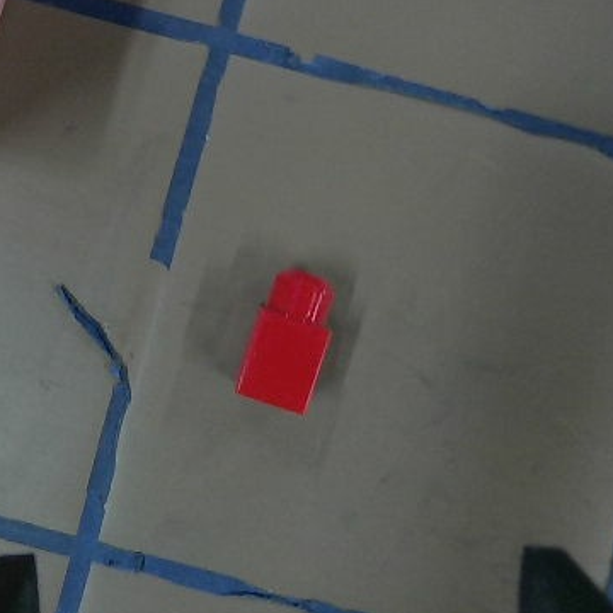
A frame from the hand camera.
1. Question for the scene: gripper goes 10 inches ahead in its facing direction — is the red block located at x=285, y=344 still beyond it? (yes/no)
no
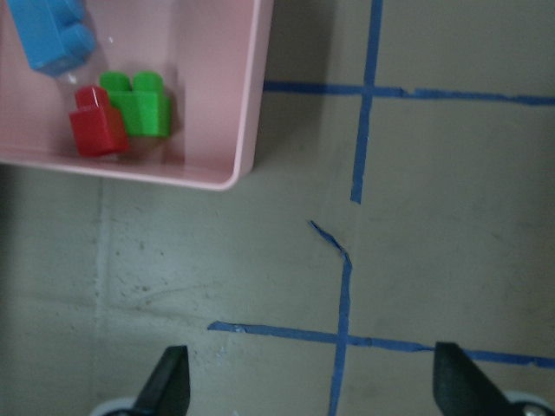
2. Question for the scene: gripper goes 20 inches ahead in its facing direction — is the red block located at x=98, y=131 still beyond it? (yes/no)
no
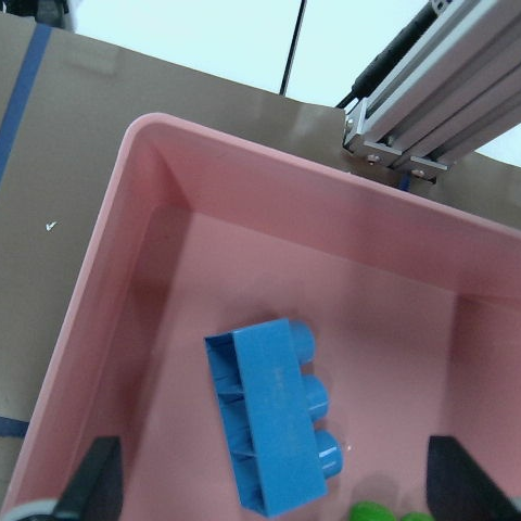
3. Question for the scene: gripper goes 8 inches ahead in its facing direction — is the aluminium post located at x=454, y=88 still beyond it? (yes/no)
no
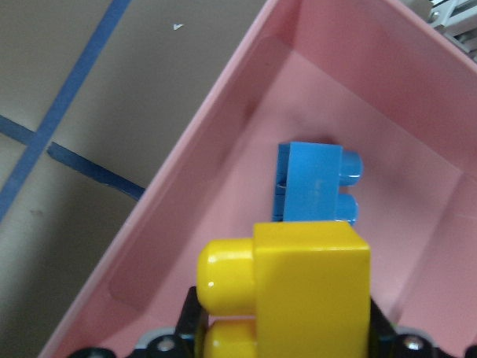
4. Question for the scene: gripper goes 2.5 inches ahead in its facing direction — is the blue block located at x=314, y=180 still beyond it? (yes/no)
yes
